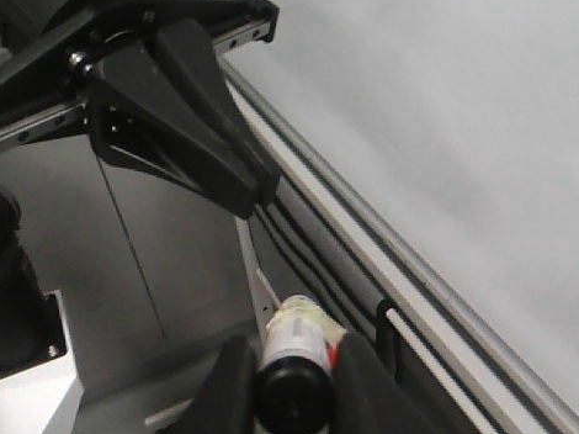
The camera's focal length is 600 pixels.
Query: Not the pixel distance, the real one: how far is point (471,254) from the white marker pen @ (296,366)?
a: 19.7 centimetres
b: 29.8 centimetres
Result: b
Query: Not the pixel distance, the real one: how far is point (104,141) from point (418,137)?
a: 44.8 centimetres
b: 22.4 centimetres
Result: b
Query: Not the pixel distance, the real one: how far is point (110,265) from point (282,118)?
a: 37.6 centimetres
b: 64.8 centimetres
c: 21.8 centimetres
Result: b
